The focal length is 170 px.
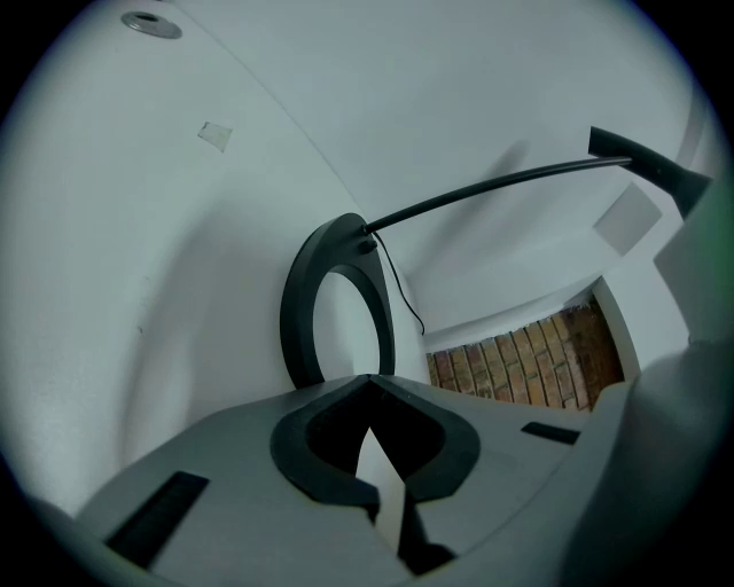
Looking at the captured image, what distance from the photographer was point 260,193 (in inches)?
3.45

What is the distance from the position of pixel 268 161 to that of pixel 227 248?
0.288 ft

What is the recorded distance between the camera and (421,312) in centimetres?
46.1

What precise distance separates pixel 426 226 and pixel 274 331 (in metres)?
0.321

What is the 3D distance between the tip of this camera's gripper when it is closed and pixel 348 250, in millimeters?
96

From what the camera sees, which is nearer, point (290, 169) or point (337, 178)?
point (290, 169)

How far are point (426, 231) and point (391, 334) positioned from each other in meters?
0.237

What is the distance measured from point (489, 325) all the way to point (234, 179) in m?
0.579

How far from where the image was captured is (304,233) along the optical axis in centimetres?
11.8

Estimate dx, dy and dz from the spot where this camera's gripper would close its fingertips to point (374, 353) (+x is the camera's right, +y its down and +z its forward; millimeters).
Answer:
(0, 6, 50)

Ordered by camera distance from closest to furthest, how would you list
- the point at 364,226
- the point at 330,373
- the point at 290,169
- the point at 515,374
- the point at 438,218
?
the point at 330,373
the point at 290,169
the point at 364,226
the point at 438,218
the point at 515,374

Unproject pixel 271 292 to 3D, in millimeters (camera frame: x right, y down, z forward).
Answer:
(-47, 0, 80)

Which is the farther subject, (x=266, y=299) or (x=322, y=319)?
(x=322, y=319)

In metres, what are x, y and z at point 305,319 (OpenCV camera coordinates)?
(-0.029, 0.013, 0.079)

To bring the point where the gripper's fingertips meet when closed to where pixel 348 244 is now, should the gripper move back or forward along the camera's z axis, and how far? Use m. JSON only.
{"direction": "forward", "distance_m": 0.033}

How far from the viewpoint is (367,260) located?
164 millimetres

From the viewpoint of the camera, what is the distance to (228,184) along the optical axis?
67mm

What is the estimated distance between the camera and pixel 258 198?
0.085 metres

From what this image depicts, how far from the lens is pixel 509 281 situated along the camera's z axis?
378mm

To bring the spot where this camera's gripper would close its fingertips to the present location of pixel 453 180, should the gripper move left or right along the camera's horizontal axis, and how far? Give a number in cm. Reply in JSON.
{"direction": "right", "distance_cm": 13.3}

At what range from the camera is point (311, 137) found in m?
0.171

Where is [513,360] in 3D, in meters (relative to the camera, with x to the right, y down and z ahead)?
(0.466, 0.218, 0.428)

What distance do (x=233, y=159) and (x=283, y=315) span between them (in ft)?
0.319

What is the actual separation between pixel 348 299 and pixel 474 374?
21.53 inches

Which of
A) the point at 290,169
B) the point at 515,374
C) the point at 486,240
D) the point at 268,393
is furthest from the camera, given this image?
the point at 515,374

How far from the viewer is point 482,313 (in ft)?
1.259

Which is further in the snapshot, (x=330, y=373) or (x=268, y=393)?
(x=330, y=373)
